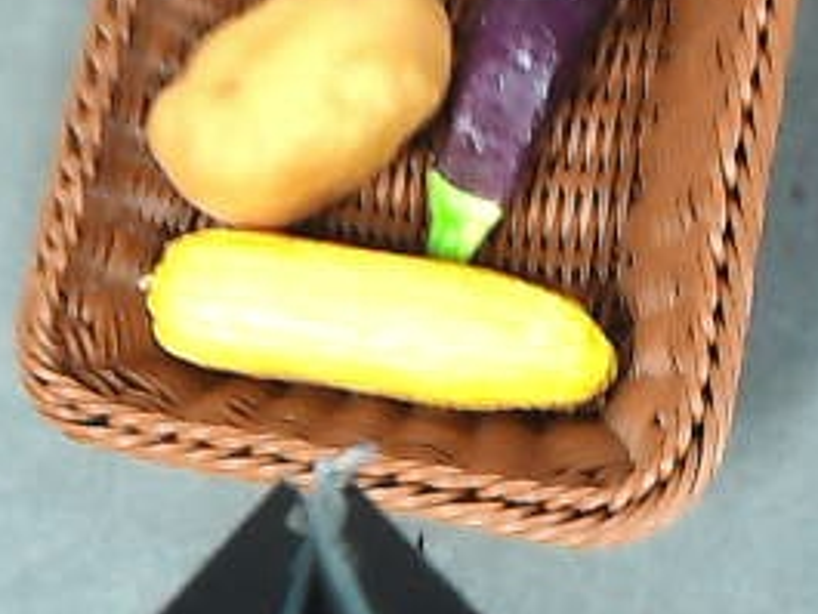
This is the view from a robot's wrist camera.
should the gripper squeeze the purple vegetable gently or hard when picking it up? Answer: gently
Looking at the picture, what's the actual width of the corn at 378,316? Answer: approx. 40 millimeters
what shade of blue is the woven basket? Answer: brown
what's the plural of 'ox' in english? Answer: it's oxen
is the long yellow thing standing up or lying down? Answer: lying
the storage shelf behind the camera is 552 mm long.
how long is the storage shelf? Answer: 552 mm
